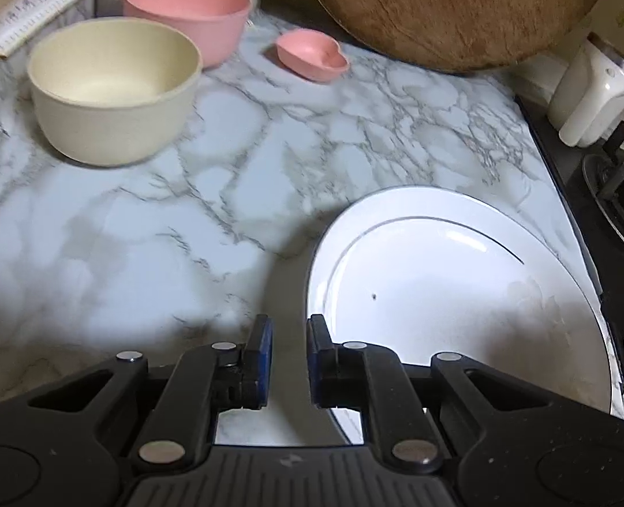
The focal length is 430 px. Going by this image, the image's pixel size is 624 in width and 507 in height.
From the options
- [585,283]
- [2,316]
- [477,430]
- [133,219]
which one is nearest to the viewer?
[477,430]

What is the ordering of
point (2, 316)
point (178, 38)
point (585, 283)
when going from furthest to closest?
point (585, 283) → point (178, 38) → point (2, 316)

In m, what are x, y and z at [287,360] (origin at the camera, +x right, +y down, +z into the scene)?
(-0.012, 0.053, 0.211)

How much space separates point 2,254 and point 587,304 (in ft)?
1.116

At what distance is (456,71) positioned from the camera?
47.3 centimetres

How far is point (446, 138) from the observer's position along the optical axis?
0.388 meters

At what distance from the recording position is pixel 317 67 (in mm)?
359

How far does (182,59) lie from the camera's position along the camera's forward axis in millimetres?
263

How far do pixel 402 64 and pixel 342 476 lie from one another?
48.4 centimetres

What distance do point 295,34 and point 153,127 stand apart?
0.224 meters

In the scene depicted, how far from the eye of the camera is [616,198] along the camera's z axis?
40.6cm

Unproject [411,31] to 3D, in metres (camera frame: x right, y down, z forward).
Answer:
(0.115, -0.245, 0.428)

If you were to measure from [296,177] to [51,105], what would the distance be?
16.6 centimetres

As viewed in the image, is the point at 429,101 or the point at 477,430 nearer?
the point at 477,430

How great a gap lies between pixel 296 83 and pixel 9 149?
9.74 inches

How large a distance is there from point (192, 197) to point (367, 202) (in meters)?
0.105

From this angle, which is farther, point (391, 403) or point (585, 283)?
point (585, 283)

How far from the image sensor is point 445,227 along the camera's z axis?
26.8 cm

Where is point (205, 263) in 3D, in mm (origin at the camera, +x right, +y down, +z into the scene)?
(-58, 6, 231)

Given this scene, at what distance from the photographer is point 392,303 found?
23.9 centimetres

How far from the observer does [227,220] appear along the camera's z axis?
0.252 meters

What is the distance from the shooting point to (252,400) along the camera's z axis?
0.331ft
